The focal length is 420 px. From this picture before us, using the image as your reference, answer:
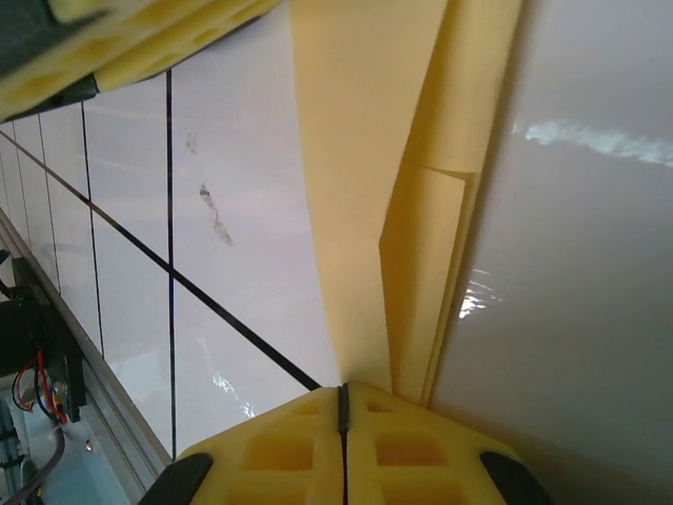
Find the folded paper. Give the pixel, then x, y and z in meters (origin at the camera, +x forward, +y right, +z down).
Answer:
(369, 158), at (0.080, 0.006, -0.019)

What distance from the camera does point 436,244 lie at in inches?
2.93

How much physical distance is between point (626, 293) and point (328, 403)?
0.177ft

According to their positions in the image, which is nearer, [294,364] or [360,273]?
[360,273]

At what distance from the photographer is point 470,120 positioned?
0.066m

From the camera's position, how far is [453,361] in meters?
0.077

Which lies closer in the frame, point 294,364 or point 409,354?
point 409,354

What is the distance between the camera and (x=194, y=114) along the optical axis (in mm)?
128

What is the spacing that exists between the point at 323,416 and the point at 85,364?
0.294 metres

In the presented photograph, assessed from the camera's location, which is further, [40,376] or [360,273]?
[40,376]

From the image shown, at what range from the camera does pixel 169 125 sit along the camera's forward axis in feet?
0.463

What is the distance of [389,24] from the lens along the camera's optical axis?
0.234ft

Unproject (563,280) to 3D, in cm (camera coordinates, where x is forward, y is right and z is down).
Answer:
(6.0, 3.3, 0.3)

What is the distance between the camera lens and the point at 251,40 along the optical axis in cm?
10.2

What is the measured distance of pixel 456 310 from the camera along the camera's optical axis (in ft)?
0.245

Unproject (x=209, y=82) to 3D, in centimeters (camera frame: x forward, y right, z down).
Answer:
(11.9, -3.6, -5.0)

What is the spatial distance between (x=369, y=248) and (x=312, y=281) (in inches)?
0.89

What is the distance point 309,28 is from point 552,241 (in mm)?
62
